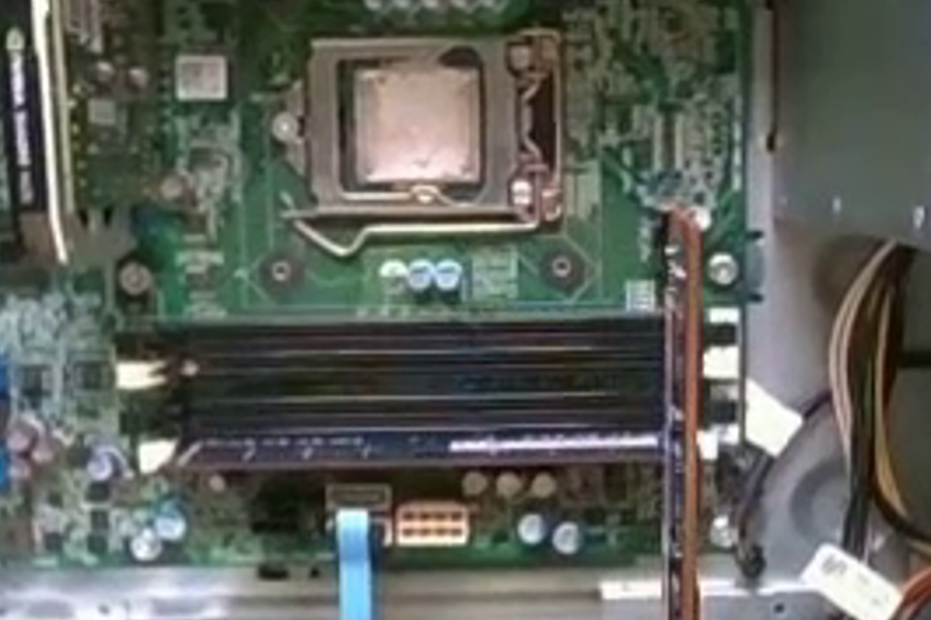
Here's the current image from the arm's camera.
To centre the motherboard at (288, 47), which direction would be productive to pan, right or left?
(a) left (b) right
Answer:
a
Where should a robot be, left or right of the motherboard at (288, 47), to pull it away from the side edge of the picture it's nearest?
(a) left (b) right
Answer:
b
